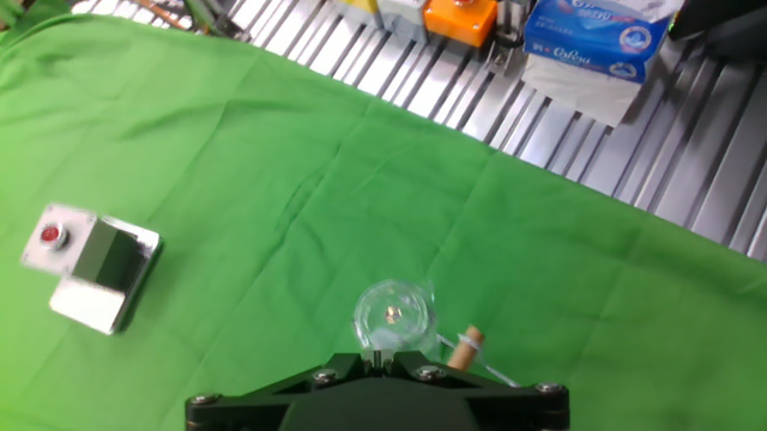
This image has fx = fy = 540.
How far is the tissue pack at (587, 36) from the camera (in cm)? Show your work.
Actual size ≈ 13.7 cm
Edge pixels: (527, 23), (656, 52)
Size in pixels = √((656 - 527)² + (52 - 23)²) = 132 px
Depth = focal length · actual size / size in pixels = 540 · 13.7 / 132 = 56.0 cm
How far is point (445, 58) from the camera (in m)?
0.715
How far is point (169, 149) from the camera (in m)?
0.744
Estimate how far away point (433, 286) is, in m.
0.610
